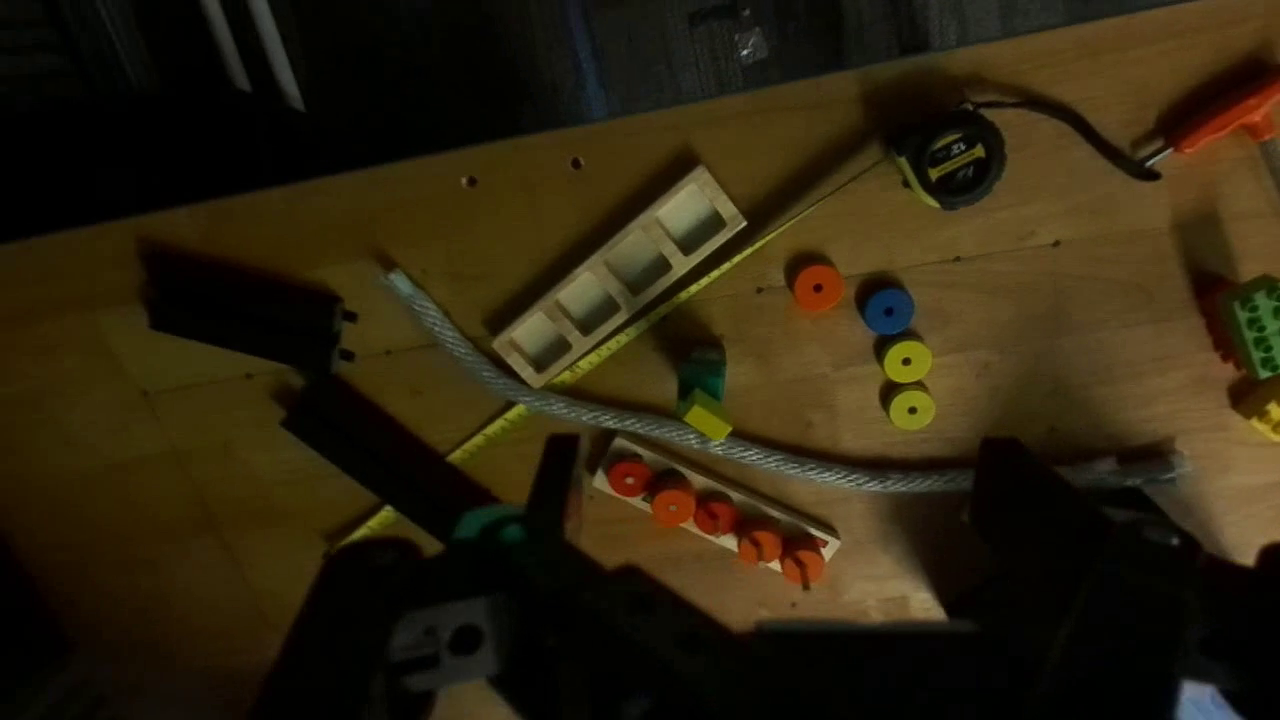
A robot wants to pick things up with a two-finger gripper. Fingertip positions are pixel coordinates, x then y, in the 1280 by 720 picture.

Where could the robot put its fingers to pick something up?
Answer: [[881, 179], [1004, 127]]

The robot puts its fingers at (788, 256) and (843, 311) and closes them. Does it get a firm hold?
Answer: Yes

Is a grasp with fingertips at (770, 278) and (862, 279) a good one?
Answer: Yes

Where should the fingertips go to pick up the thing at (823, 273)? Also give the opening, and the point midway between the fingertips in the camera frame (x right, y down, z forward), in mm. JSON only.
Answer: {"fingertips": [[779, 299], [855, 266]], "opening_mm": 60, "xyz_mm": [130, -60, 549]}

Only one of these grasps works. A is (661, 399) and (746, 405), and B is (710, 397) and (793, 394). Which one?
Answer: A

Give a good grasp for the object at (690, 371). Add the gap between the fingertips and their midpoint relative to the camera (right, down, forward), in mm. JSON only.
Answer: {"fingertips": [[663, 395], [744, 397]], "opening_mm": 61, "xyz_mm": [46, 24, 552]}

